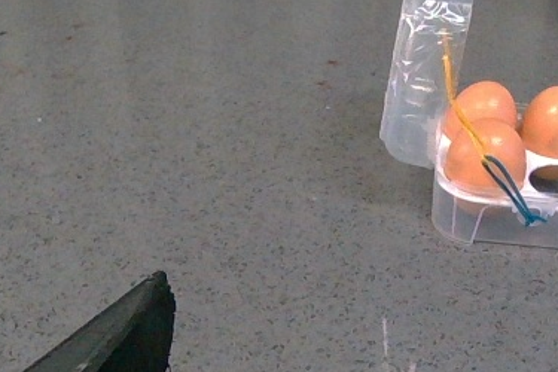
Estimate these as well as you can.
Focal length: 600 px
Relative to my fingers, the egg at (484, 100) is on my right.
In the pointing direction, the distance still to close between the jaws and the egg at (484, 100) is 234 mm.
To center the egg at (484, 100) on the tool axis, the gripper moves 61 mm right and 65 mm down.
